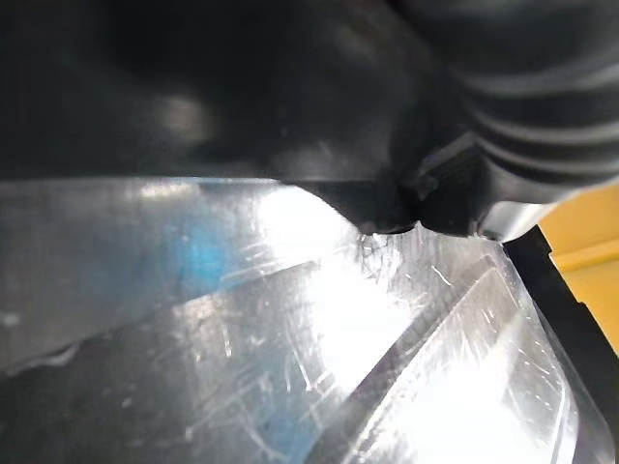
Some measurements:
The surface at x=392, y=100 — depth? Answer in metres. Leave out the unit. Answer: 0.067
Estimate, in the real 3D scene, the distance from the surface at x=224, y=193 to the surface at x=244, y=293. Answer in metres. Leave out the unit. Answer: 0.026
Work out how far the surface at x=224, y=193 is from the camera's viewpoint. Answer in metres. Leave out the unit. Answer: 0.074
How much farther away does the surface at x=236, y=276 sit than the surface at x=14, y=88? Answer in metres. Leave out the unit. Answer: 0.029
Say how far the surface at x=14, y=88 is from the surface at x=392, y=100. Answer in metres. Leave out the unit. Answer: 0.067
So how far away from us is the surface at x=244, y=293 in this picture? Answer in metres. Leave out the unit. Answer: 0.072
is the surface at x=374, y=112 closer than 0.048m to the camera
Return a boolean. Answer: false
